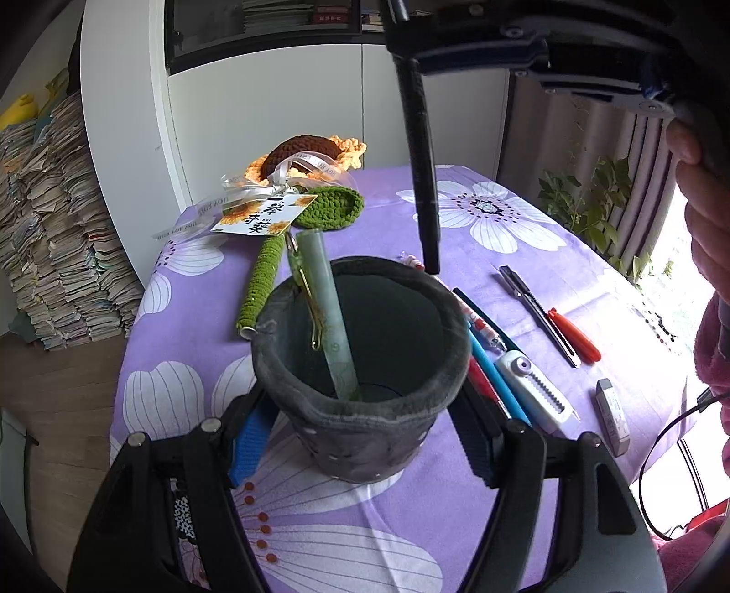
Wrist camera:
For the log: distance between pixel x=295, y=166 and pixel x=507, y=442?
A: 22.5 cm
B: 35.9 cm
B
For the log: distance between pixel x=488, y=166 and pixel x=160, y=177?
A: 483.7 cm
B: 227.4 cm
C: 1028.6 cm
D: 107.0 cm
D
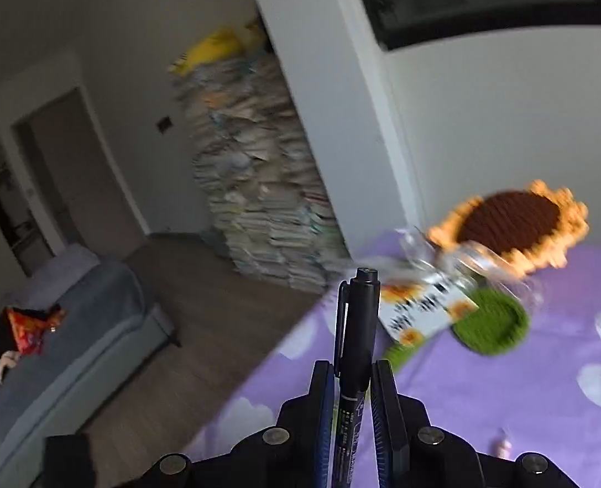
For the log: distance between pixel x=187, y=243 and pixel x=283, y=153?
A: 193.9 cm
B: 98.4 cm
A
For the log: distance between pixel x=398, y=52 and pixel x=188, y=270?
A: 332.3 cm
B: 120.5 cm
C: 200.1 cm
C
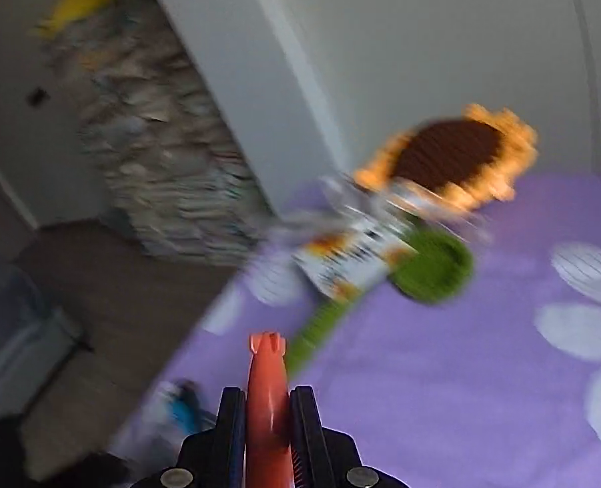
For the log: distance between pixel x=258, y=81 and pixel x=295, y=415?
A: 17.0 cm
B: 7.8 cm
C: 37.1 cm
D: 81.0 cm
D
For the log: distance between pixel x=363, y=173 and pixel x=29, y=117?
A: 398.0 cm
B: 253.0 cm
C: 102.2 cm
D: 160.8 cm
B
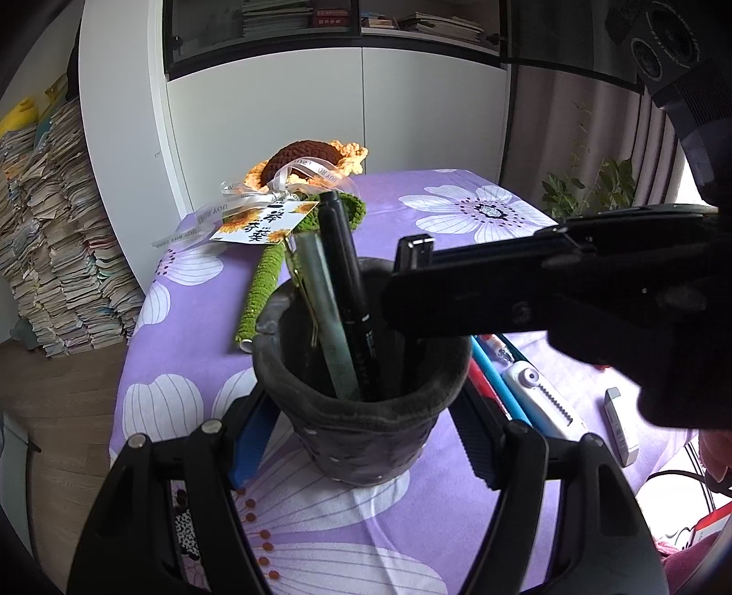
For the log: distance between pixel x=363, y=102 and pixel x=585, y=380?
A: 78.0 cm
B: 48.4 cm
A
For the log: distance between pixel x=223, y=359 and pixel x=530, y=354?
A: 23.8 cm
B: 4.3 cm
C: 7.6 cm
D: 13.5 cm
A
